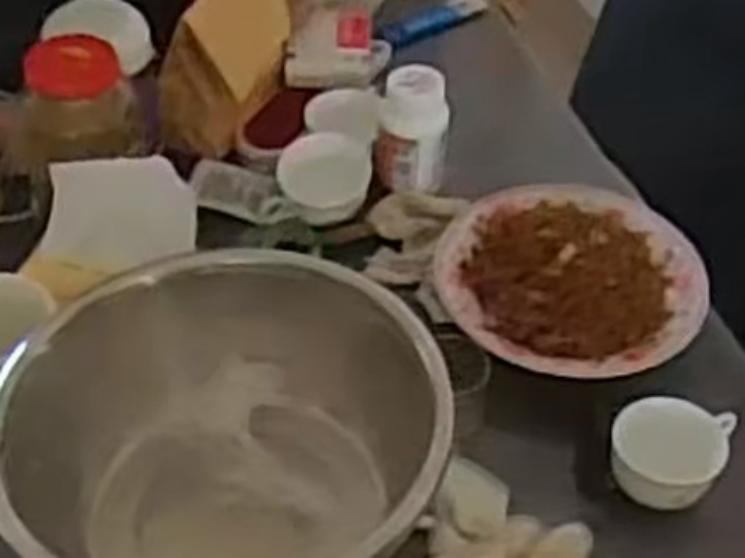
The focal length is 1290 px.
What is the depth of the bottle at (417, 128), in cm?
95.5
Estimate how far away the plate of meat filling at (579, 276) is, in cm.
91.1
